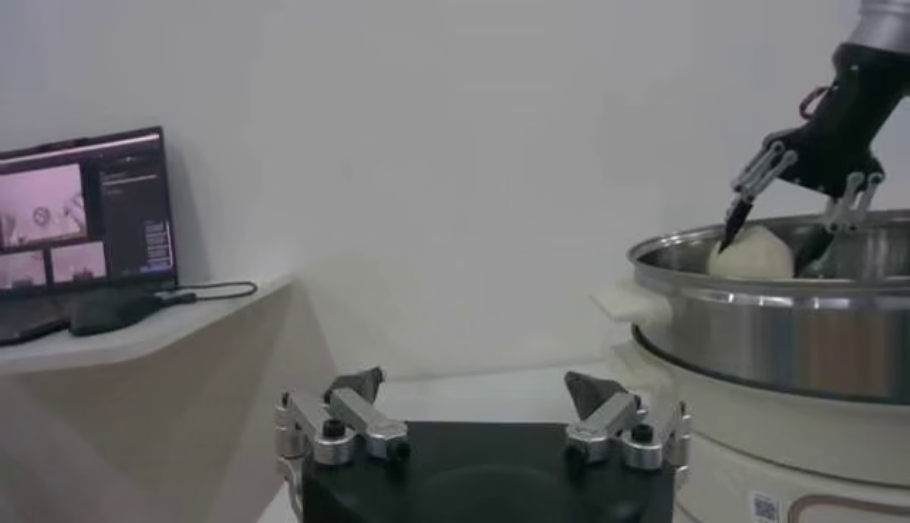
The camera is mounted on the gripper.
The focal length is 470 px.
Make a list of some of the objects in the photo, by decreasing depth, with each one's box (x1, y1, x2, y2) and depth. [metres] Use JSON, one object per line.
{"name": "black laptop", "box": [0, 128, 178, 345], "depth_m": 0.743}
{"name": "black computer mouse", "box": [70, 290, 166, 337], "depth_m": 0.507}

